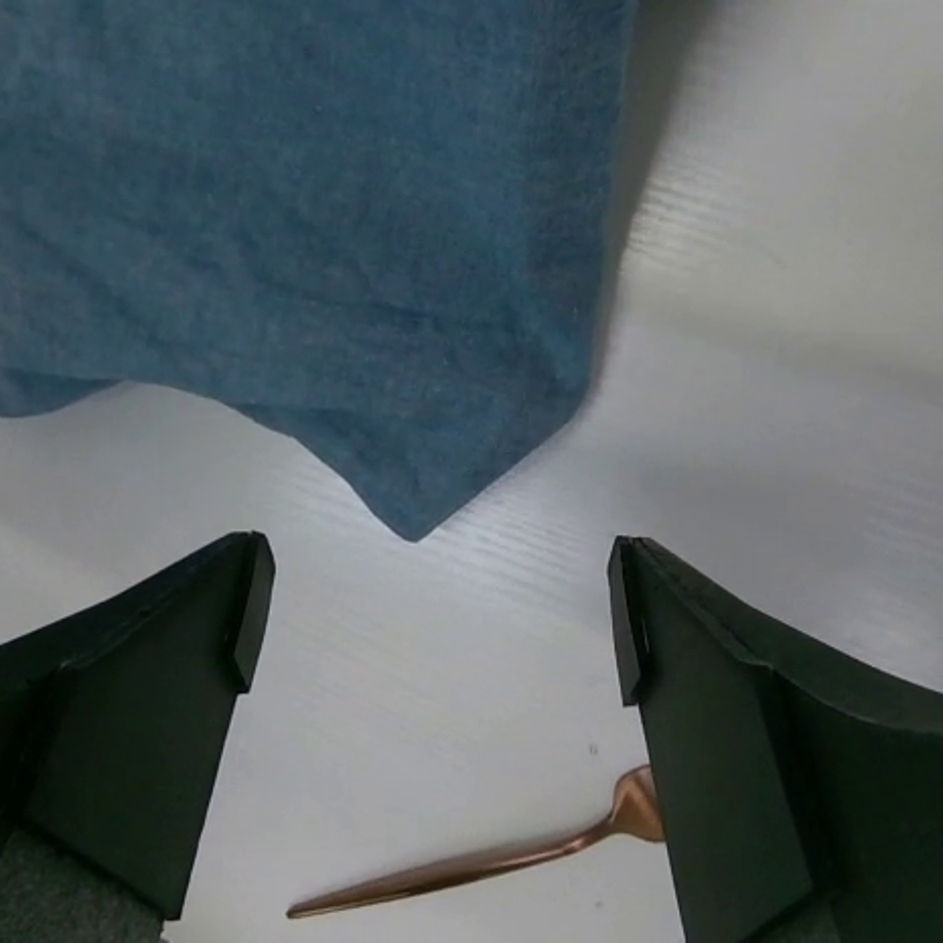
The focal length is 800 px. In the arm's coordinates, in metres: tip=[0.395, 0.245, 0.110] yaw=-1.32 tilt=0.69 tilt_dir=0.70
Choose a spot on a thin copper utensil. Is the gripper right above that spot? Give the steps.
Thin copper utensil: at (633, 816)
Spot straight below the gripper: (548, 450)
Offset right in the image ≈ 0.029 m
Offset up in the image ≈ -0.119 m
Image right, in the arm's axes = (cos(yaw), sin(yaw)) = (cos(-1.32), sin(-1.32)) = (0.248, -0.969)
Image up, in the arm's axes = (-sin(yaw), cos(yaw)) = (0.969, 0.248)
Move = offset right × image right + offset up × image up = 0.029 × (0.248, -0.969) + (-0.119) × (0.969, 0.248) = (-0.108, -0.058) m
New position = tip + move = (0.395, 0.245) + (-0.108, -0.058) = (0.287, 0.187) m
Length of the move = √((-0.108)² + (-0.058)²) = 0.123 m
Lined up (within 0.02 m)? 0.123 ≥ 0.02, so no
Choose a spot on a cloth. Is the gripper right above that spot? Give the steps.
Cloth: at (303, 197)
Spot straight below the gripper: (548, 450)
Offset right in the image ≈ -0.060 m
Offset up in the image ≈ 0.067 m
Image right, in the arm's axes = (cos(yaw), sin(yaw)) = (cos(-1.32), sin(-1.32)) = (0.248, -0.969)
Image up, in the arm's axes = (-sin(yaw), cos(yaw)) = (0.969, 0.248)
Move = offset right × image right + offset up × image up = -0.060 × (0.248, -0.969) + 0.067 × (0.969, 0.248) = (0.050, 0.075) m
New position = tip + move = (0.395, 0.245) + (0.050, 0.075) = (0.445, 0.320) m
Length of the move = √(0.050² + 0.075²) = 0.090 m
Lined up (within 0.02 m)? 0.090 ≥ 0.02, so no
